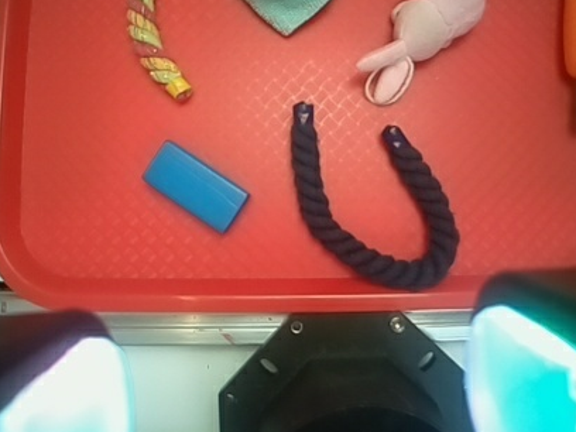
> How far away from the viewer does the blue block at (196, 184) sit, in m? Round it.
0.28 meters
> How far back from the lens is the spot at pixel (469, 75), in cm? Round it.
29 centimeters
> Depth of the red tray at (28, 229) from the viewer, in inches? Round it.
12 inches
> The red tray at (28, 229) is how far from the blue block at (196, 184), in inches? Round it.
5 inches
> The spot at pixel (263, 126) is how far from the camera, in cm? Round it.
29 centimeters
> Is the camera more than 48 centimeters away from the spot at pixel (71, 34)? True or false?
false
